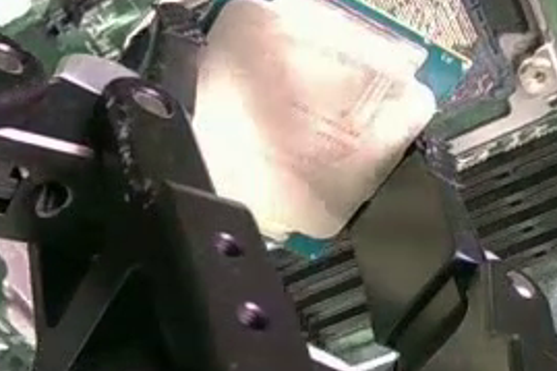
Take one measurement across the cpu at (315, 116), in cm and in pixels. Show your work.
True span ≈ 4.1 cm
Opposite edges: (201, 50), (394, 163)
Span in pixels = sqrt((394 - 201)^2 + (163 - 50)^2) = 224 px
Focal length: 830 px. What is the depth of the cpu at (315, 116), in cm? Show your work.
Depth = focal length * true span / span in pixels = 830 * 4.1 / 224 = 15.2 cm
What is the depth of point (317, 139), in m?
0.146
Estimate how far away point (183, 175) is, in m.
0.100
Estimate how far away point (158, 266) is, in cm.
8.4
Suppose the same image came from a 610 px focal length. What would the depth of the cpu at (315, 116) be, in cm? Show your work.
Depth = focal length * true span / span in pixels = 610 * 4.1 / 224 = 11.2 cm
